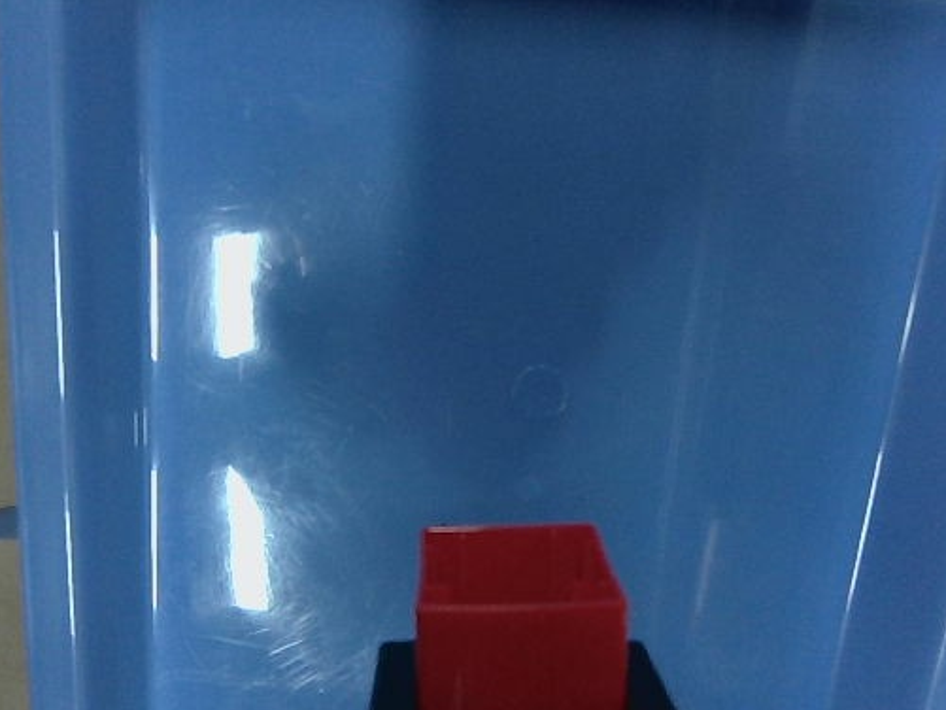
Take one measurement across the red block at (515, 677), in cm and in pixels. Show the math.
Real size: about 3.1 cm
Opposite edges: (418, 677), (625, 677)
Size in pixels = 625 - 418 = 207 px
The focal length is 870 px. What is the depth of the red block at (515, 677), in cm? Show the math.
Distance = focal length * real size / size in pixels = 870 * 3.1 / 207 = 13.0 cm
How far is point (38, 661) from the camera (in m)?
0.219
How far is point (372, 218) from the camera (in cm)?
22.8
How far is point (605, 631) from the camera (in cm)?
12.9
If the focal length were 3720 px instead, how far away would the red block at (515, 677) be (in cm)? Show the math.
Distance = focal length * real size / size in pixels = 3720 * 3.1 / 207 = 55.7 cm
